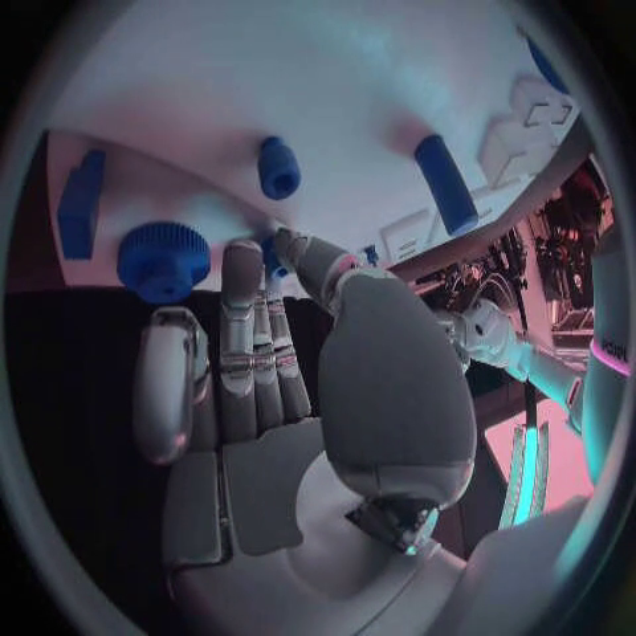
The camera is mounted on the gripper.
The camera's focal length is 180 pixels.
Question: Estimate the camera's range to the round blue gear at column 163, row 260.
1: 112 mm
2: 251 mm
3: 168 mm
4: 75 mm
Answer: 4

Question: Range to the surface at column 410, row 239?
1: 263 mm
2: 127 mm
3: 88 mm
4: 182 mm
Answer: 4

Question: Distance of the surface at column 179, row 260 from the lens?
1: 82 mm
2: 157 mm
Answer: 1

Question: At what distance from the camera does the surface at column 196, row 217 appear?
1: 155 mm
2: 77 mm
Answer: 2

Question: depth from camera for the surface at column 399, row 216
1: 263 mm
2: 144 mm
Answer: 2

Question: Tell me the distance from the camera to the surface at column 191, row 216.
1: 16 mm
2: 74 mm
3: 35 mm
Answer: 2

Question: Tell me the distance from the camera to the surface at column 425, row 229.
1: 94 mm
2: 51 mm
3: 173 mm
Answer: 3

